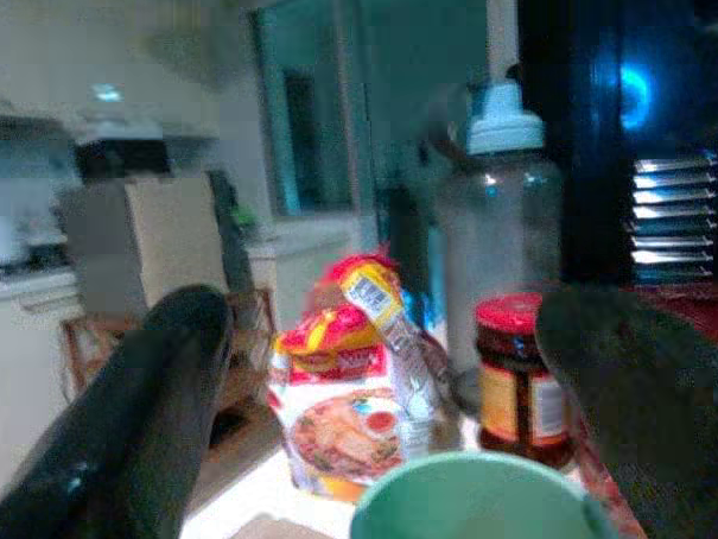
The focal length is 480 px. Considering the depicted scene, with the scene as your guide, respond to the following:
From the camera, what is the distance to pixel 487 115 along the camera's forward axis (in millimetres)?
337

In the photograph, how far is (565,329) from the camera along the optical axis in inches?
3.52

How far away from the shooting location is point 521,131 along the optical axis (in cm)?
33.2

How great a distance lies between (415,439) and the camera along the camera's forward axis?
0.934 feet

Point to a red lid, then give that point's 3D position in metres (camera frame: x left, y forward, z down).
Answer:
(510,311), at (-0.095, 0.303, 0.026)

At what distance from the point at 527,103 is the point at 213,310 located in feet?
1.198

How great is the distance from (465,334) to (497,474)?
0.166 metres

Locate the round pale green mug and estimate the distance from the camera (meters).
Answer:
[478, 512], 0.190 meters

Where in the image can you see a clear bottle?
[496, 236]

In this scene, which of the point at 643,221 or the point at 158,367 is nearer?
the point at 158,367

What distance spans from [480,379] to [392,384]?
0.063 m

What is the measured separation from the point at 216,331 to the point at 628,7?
398 millimetres

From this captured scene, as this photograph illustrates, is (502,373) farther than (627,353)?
Yes

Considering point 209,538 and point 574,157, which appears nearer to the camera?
point 209,538

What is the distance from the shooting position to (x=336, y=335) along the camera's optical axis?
29.3 centimetres

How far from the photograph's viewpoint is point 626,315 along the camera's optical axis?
7.8cm

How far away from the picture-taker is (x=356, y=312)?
294 mm

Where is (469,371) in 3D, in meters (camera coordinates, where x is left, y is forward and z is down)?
(-0.078, 0.342, 0.072)

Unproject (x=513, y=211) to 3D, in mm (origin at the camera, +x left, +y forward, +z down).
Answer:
(-107, 336, -40)

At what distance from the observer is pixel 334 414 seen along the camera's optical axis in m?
0.294
